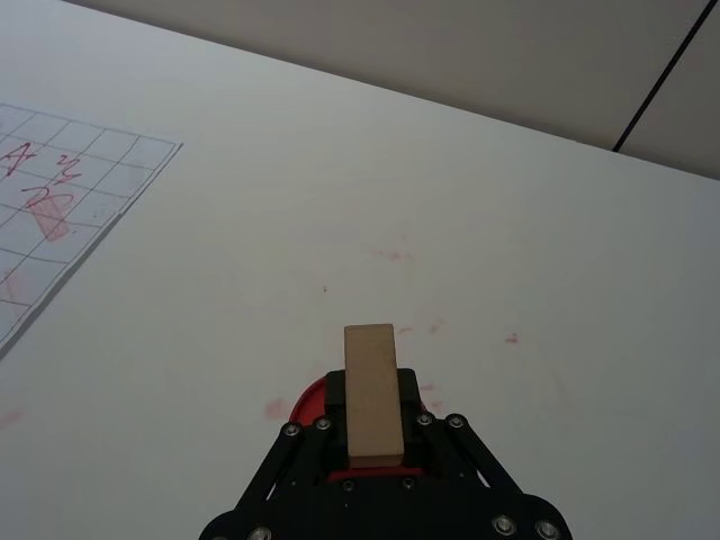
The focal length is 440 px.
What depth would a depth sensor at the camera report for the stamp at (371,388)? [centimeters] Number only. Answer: 15.1
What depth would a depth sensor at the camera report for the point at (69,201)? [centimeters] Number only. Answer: 26.6
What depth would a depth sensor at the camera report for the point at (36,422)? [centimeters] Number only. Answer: 18.7
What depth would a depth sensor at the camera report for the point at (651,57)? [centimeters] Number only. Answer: 32.2
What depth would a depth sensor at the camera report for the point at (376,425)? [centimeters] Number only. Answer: 14.4
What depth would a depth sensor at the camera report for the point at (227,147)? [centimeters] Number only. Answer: 31.9
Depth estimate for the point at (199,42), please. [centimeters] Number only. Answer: 39.9
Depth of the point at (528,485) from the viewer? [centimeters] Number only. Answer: 19.4
